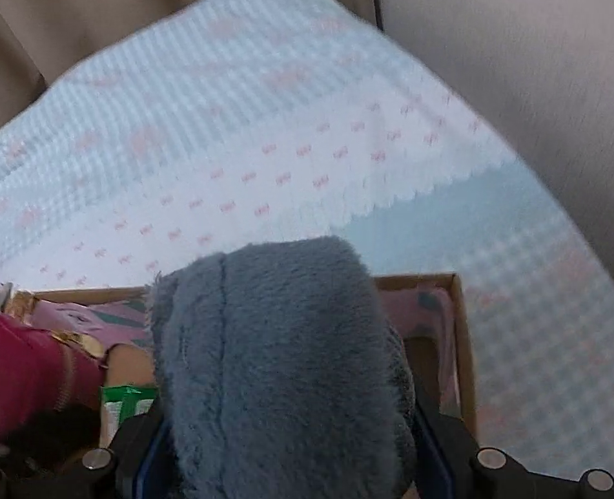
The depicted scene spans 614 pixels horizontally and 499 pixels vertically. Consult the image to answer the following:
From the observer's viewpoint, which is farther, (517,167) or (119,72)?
(119,72)

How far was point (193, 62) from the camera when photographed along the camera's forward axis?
19.52 inches

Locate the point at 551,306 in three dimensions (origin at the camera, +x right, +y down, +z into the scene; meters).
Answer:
(0.194, 0.041, 0.271)

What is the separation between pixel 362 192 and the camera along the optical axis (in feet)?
1.15

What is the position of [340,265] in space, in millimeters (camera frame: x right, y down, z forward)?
(8, 4, 100)

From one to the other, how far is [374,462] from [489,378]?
0.735 ft

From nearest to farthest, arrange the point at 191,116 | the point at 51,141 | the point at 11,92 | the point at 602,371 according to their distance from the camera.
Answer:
the point at 602,371 < the point at 191,116 < the point at 51,141 < the point at 11,92

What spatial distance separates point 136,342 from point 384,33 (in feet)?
2.46

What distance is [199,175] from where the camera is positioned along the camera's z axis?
40.7 cm

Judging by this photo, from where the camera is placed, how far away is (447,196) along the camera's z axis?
33.4 centimetres

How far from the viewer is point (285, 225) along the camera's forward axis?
1.158 feet

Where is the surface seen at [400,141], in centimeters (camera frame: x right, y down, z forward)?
(9.1, -10.4, 37.1)

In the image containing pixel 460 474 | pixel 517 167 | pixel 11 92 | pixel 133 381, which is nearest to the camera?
pixel 460 474

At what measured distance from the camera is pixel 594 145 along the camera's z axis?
356 millimetres

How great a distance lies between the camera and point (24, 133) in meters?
0.51

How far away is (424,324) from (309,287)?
174 millimetres

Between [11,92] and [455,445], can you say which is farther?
[11,92]

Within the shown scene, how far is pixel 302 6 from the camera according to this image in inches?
20.15

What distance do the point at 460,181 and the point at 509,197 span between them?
0.155 feet

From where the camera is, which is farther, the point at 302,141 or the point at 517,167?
the point at 302,141

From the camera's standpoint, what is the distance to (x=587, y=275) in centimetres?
27.7

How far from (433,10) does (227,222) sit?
0.49 metres

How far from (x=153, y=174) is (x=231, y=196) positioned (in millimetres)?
113
